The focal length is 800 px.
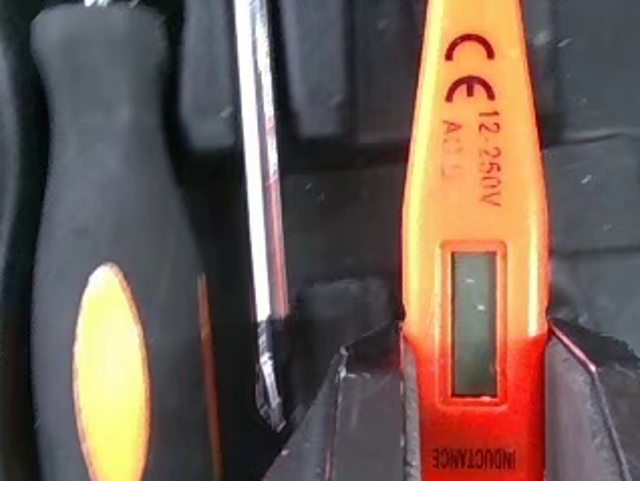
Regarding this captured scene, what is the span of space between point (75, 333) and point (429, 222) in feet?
0.161

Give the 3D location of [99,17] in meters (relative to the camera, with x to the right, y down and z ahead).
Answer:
(-0.031, -0.031, 0.119)

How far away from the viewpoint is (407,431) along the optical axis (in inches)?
2.90

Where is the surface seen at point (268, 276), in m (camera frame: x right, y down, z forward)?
(-0.007, 0.005, 0.110)

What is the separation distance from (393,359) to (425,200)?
1.8 cm

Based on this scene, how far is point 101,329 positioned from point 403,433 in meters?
0.049

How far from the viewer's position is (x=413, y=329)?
90mm

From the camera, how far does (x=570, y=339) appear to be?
88mm

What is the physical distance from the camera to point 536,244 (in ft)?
0.294

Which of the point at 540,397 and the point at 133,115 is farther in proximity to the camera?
the point at 133,115

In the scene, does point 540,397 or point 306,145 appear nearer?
point 540,397

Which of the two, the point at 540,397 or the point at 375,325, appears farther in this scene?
the point at 375,325

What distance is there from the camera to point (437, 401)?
0.291ft

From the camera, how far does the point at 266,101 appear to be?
0.383ft

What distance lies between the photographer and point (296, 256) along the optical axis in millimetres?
126

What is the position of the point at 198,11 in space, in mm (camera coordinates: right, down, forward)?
(-17, -33, 122)

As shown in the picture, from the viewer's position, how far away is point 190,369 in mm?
108

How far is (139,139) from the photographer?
11.5 centimetres

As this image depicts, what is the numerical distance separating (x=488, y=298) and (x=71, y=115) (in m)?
0.064

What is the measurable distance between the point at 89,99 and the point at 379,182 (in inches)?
1.71

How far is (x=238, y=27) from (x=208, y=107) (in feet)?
0.041
